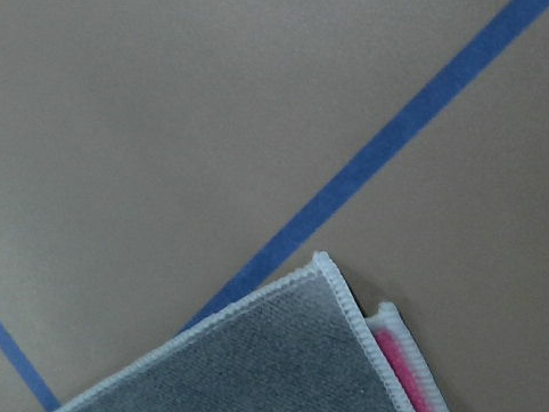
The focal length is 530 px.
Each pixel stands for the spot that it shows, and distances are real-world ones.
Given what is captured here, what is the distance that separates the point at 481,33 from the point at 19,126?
0.680 ft

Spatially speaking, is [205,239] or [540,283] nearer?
[540,283]

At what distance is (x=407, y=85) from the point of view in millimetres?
187

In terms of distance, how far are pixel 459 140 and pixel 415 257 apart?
0.044 m

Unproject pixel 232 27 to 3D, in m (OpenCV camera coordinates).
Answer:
(-0.017, -0.071, 0.210)

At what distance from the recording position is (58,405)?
25.4 centimetres

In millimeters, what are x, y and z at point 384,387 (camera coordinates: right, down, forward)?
(40, 66, 191)

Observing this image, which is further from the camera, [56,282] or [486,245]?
[56,282]

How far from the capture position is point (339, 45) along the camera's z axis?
195mm

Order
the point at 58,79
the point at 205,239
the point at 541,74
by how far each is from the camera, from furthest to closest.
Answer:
the point at 58,79 → the point at 205,239 → the point at 541,74

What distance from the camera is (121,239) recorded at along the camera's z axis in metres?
0.235

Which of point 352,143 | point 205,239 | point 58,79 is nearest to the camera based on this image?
point 352,143

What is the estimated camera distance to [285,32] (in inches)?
7.96

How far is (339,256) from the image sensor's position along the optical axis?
0.656 ft

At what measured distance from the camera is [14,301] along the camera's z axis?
260 millimetres

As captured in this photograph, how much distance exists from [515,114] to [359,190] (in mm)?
58

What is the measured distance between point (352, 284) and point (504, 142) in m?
0.073

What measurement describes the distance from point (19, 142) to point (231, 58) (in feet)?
0.387

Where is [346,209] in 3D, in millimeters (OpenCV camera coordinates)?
(27, 1, 198)

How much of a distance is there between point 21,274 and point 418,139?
0.651ft

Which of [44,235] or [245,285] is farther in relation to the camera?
[44,235]

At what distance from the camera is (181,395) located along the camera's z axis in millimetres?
222

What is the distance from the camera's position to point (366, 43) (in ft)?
0.629
